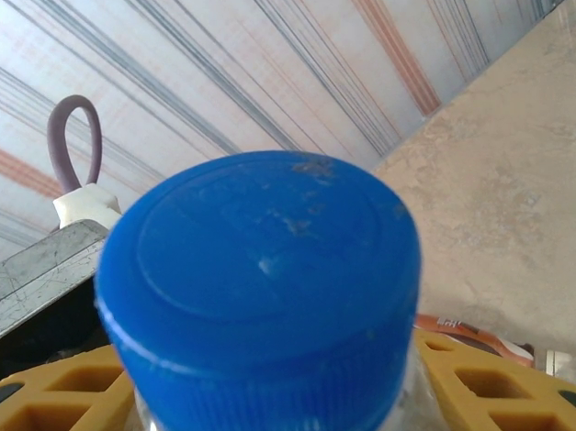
Of the surface at 551,117 and the surface at 200,134, the more remote from the camera is the surface at 200,134.
Between the surface at 429,164 and the surface at 507,177, the one that comes first in depth is the surface at 507,177.
The surface at 449,61 lies at roughly 60.0 centimetres from the camera.
